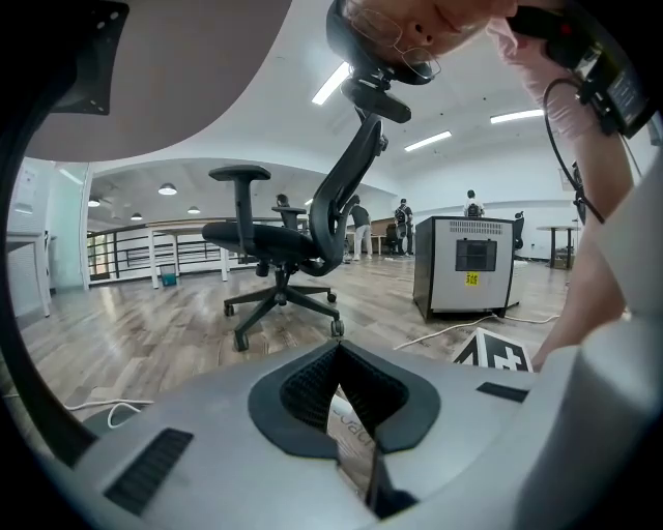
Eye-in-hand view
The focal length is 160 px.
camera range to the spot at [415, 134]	123.5 in
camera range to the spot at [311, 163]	125.3 in
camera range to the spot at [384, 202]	210.9 in
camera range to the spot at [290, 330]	25.6 in
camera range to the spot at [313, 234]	19.5 in
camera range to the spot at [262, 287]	54.6 in
